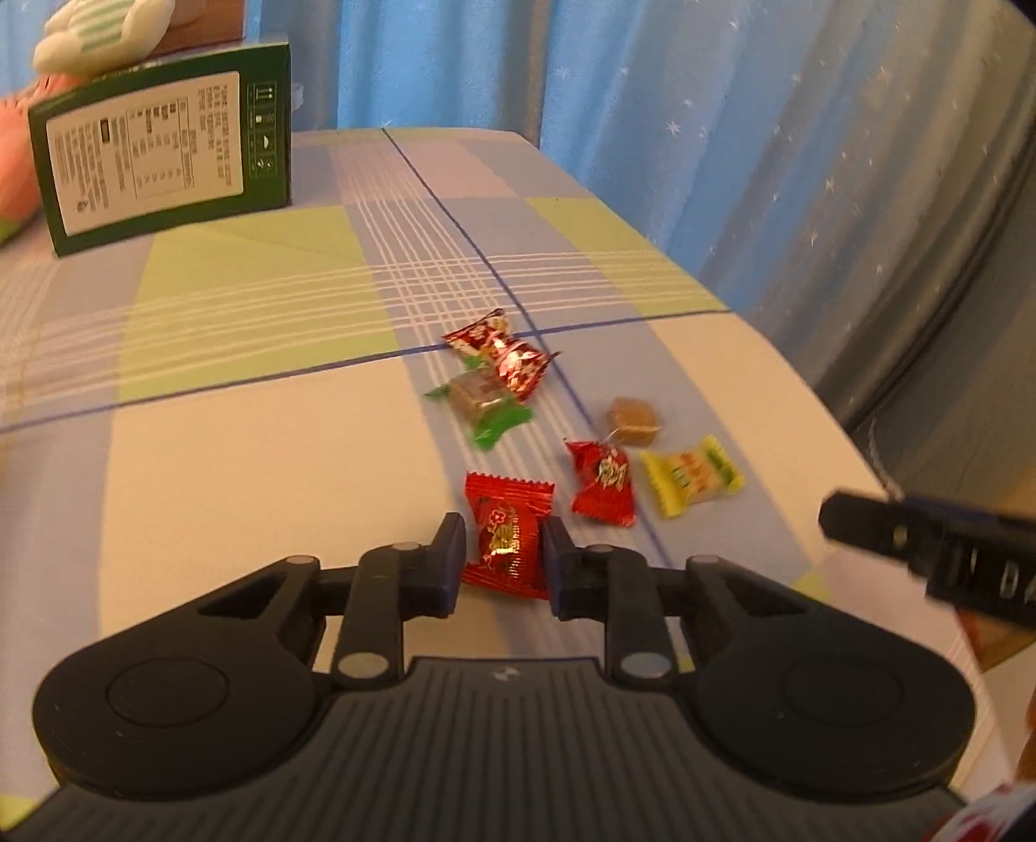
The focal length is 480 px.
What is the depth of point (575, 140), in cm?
62.8
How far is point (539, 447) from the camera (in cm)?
20.6
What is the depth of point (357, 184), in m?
0.35
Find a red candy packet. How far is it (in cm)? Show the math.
Location: (602, 466)
Edges: (597, 442), (604, 521)
Size in pixels = sqrt((604 - 597)^2 + (521 - 442)^2) = 79 px
Real size ≈ 3.2 cm
Distance from the camera = focal length * real size / size in pixels = 480 * 3.2 / 79 = 19.4 cm
